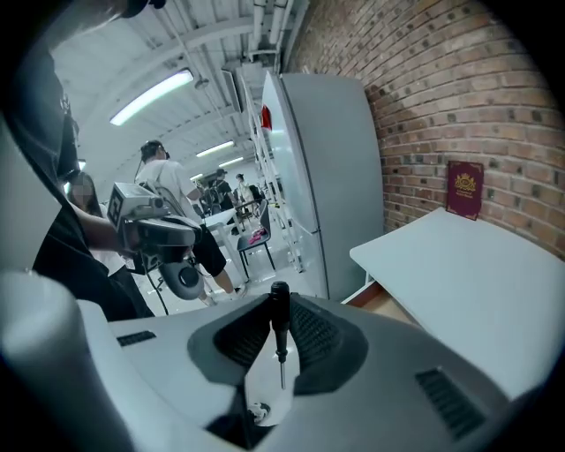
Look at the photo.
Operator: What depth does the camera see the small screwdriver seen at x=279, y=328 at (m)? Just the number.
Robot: 0.100
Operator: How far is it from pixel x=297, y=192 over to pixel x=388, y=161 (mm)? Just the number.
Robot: 596
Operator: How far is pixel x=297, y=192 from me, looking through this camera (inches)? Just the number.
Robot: 27.7
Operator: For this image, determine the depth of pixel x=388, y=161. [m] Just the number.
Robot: 0.624
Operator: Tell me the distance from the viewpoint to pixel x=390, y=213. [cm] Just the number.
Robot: 73.8
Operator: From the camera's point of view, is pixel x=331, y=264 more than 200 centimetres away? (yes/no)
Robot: no
